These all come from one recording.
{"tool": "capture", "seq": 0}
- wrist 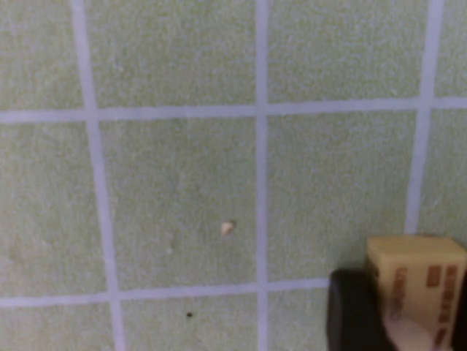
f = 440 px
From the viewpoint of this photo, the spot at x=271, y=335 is 130 mm away.
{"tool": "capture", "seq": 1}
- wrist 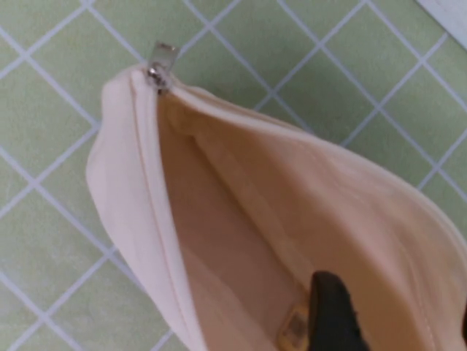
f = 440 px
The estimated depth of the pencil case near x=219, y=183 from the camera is 226 mm.
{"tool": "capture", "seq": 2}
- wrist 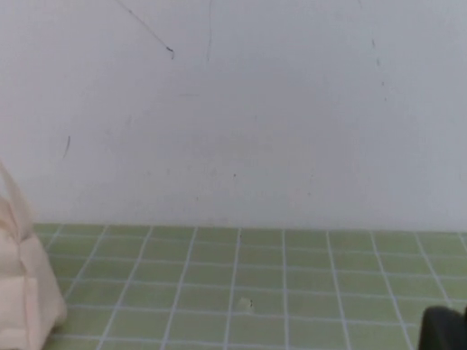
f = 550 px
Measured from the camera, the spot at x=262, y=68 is 564 mm away.
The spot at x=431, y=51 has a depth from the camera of 555 mm.
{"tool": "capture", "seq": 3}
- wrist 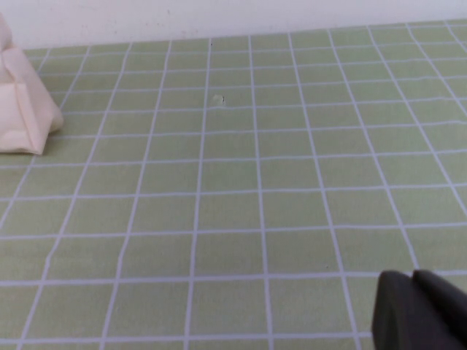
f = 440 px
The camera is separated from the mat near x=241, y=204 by 348 mm.
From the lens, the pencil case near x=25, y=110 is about 362 mm away.
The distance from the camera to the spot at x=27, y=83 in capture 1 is 226 mm.
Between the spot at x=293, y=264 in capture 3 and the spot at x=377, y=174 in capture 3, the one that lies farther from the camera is the spot at x=377, y=174 in capture 3.
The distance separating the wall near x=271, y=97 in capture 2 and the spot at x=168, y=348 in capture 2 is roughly 277 mm.
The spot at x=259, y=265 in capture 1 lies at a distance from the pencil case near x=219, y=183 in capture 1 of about 46 mm.
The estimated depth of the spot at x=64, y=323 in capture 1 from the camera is 211 mm.
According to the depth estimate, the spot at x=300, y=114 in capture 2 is 582 mm from the camera.
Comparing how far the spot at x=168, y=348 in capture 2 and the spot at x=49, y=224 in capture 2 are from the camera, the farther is the spot at x=49, y=224 in capture 2.
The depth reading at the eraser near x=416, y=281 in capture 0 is 110 mm.
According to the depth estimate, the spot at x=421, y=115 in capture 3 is 427 mm from the camera.
